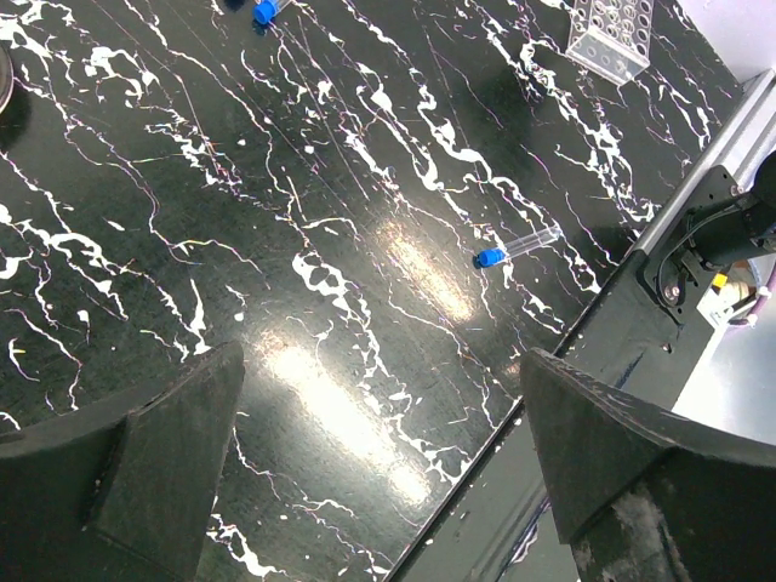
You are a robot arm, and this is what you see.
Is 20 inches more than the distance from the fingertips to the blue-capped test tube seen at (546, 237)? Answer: Yes.
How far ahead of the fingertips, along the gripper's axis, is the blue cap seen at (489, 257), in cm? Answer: 19.1 centimetres.
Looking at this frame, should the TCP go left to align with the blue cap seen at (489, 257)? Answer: No.
